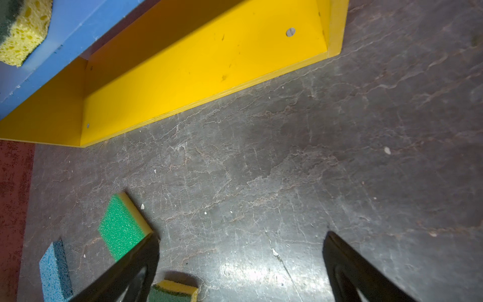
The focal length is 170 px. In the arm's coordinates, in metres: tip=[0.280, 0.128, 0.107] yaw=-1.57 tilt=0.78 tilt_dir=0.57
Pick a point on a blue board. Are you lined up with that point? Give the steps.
Blue board: pixel (83, 19)
Where the gripper would land if lowered straight down: (282, 214)
Offset right in the image: about -0.091 m
Offset up in the image: about 0.131 m
Image right, in the arm's axes = (cos(yaw), sin(yaw)) = (cos(-1.57), sin(-1.57)) = (0.001, -1.000)
Image up, in the arm's axes = (-sin(yaw), cos(yaw)) = (1.000, 0.001)
Move = offset right * image right + offset up * image up = -0.091 * (0.001, -1.000) + 0.131 * (1.000, 0.001) = (0.131, 0.091) m
Target = tip + move = (0.280, 0.128) + (0.131, 0.091) = (0.411, 0.219) m
Distance to move = sqrt(0.131^2 + 0.091^2) = 0.160 m
Lined up (within 0.02 m)? 0.160 >= 0.02, so no
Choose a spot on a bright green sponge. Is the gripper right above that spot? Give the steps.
Bright green sponge: pixel (124, 229)
Where the gripper would land if lowered straight down: (282, 214)
Offset right in the image: about -0.233 m
Offset up in the image: about -0.039 m
Image right, in the arm's axes = (cos(yaw), sin(yaw)) = (cos(-1.57), sin(-1.57)) = (0.001, -1.000)
Image up, in the arm's axes = (-sin(yaw), cos(yaw)) = (1.000, 0.001)
Move = offset right * image right + offset up * image up = -0.233 * (0.001, -1.000) + (-0.039) * (1.000, 0.001) = (-0.039, 0.233) m
Target = tip + move = (0.280, 0.128) + (-0.039, 0.233) = (0.241, 0.361) m
Distance to move = sqrt((-0.039)^2 + 0.233^2) = 0.236 m
Lined up (within 0.02 m)? 0.236 >= 0.02, so no
